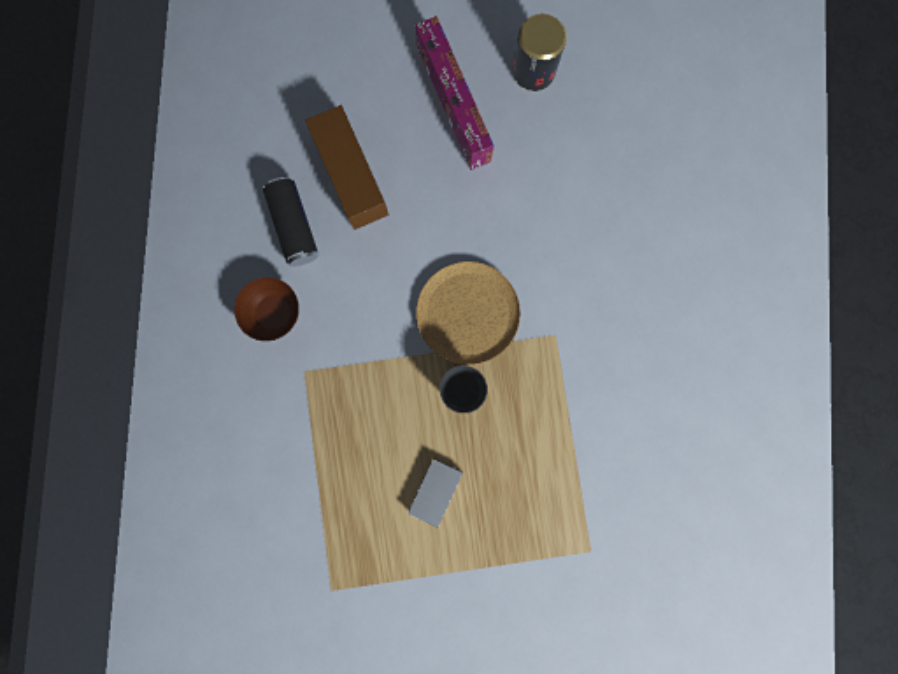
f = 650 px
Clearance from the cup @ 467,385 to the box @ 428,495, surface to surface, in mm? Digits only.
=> 85
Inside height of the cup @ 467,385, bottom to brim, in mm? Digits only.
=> 71
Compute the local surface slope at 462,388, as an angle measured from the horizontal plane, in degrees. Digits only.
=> 0
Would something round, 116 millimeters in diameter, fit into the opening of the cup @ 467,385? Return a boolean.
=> False
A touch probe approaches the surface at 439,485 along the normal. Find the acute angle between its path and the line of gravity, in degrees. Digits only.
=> 0
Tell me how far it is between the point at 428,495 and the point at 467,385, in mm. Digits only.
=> 182
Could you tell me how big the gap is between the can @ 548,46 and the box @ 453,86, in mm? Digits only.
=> 91
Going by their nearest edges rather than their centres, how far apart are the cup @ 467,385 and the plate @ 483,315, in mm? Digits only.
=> 11
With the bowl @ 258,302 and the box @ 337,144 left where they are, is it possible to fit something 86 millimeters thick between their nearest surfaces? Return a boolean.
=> True
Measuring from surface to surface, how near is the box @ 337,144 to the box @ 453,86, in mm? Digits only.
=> 154
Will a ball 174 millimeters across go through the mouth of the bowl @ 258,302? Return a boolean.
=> False
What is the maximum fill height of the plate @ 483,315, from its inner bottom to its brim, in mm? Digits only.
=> 13
